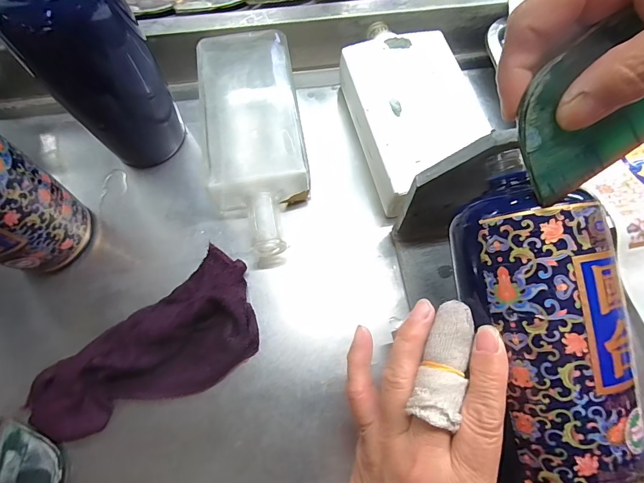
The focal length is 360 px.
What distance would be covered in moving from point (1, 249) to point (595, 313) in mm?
378

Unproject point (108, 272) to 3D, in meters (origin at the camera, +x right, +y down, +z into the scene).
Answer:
(-0.191, 0.028, 0.325)

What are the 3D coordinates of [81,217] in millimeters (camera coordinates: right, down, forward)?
(-211, -21, 320)

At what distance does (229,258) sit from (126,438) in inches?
6.25

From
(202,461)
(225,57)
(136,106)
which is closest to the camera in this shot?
(202,461)

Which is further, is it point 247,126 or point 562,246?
point 247,126

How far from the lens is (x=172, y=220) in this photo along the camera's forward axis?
349 millimetres

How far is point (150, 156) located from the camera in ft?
1.169

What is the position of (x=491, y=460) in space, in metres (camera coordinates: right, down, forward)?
(0.081, 0.105, 0.174)

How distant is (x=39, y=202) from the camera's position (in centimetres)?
26.9

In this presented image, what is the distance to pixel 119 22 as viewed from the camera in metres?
0.261

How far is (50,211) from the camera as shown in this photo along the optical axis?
28.0cm

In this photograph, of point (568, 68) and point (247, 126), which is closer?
point (568, 68)

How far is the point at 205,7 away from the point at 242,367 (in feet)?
1.223

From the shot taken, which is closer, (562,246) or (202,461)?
(562,246)

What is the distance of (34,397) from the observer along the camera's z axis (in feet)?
0.916

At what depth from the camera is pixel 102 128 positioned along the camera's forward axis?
12.20 inches

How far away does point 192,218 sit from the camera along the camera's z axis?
1.148 feet

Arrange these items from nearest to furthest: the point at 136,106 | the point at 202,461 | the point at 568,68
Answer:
the point at 568,68, the point at 202,461, the point at 136,106

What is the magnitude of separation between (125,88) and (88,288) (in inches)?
6.81

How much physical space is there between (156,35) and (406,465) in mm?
419

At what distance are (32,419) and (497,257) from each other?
351 mm

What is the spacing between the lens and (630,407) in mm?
178
